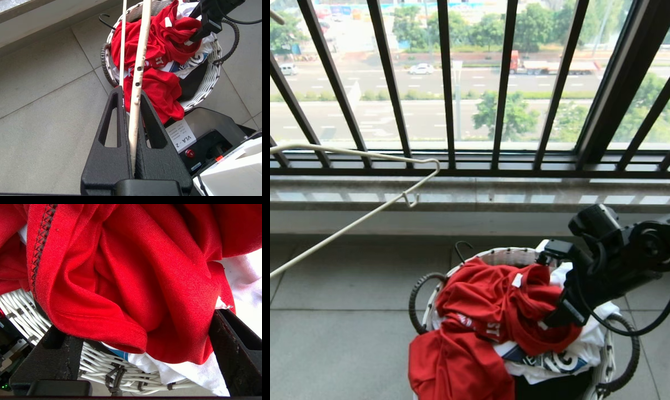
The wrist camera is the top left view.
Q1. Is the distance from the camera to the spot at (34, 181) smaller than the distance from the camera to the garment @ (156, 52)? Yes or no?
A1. no

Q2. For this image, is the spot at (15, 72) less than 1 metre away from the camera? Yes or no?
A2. yes

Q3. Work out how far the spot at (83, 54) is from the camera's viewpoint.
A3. Its depth is about 86.9 centimetres.

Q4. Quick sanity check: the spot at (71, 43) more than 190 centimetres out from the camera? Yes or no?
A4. no

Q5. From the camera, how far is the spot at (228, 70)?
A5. The camera is 105.5 centimetres from the spot at (228, 70).

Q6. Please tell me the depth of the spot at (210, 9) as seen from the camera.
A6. 46.6 centimetres, roughly.

